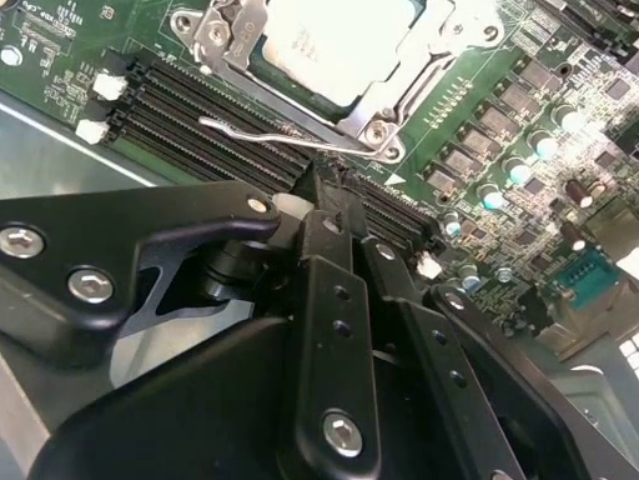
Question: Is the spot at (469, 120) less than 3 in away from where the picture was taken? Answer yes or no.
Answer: No.

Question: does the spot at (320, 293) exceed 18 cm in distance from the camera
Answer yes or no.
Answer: No.

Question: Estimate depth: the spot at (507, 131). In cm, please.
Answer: 19.4 cm.

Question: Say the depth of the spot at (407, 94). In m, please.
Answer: 0.181 m.

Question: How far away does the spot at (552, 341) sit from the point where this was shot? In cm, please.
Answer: 22.7 cm.

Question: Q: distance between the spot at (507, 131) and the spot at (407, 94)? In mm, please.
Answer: 44 mm.

